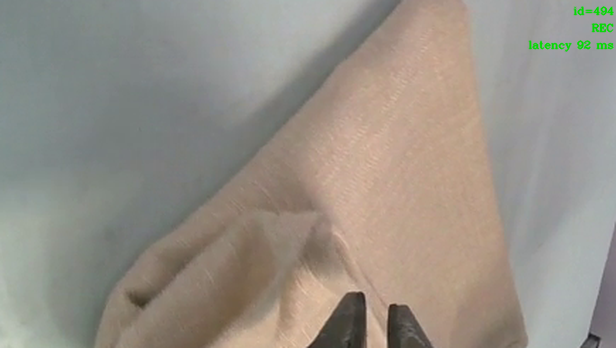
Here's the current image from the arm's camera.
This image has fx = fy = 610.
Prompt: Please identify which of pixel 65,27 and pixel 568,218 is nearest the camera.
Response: pixel 65,27

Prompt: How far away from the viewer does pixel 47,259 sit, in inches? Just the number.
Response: 5.7

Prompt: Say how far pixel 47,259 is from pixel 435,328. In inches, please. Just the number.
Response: 8.1

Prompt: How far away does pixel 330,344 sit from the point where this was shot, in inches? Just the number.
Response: 4.2

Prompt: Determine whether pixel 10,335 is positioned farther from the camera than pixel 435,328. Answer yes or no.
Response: No.

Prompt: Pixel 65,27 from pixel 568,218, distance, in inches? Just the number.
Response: 15.7

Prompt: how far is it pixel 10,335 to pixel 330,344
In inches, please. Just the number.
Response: 3.1

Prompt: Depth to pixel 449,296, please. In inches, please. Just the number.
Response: 11.5

